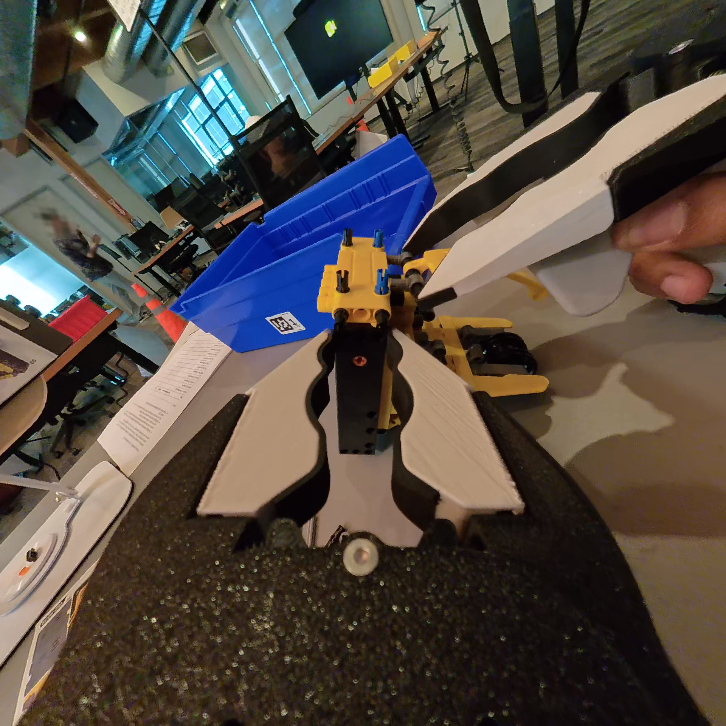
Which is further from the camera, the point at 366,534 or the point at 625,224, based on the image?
the point at 366,534

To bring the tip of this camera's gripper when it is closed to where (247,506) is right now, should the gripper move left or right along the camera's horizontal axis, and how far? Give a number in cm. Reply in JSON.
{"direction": "left", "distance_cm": 2.4}

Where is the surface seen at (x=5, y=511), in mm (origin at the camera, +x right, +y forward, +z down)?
(-3087, 2630, 1285)

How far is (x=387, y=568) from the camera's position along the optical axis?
0.166ft

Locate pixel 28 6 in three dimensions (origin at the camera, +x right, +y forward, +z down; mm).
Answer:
(-2860, 2605, -3048)

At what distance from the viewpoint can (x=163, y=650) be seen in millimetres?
42

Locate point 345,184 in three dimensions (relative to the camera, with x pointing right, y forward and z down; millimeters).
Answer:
(-23, 401, -235)

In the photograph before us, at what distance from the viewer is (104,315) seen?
137.7 centimetres

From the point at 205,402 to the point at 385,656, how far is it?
41.0 cm

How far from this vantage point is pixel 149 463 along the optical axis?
36.6 cm

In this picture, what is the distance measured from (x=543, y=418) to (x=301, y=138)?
84.26 inches

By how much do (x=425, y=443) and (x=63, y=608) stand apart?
396mm

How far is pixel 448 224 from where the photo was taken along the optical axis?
0.157 metres

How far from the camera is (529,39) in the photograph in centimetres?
100.0

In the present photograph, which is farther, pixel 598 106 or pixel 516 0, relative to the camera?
pixel 516 0

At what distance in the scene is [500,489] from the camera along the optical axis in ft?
0.221

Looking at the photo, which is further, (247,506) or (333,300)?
(333,300)

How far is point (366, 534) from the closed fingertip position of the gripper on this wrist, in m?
0.107

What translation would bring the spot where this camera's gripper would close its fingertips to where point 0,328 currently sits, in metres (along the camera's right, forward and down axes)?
(-0.329, 0.124, -0.017)

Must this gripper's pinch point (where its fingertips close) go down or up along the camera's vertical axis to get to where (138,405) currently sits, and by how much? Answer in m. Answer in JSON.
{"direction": "down", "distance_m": 0.085}

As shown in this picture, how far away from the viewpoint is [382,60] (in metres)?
4.933

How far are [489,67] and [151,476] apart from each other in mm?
1465

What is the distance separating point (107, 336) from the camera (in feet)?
4.683

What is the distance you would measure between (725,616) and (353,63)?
644.1cm

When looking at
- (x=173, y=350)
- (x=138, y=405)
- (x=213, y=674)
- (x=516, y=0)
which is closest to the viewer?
(x=213, y=674)

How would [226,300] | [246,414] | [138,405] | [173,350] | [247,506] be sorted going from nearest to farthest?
[247,506], [246,414], [226,300], [138,405], [173,350]

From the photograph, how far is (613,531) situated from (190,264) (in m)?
5.273
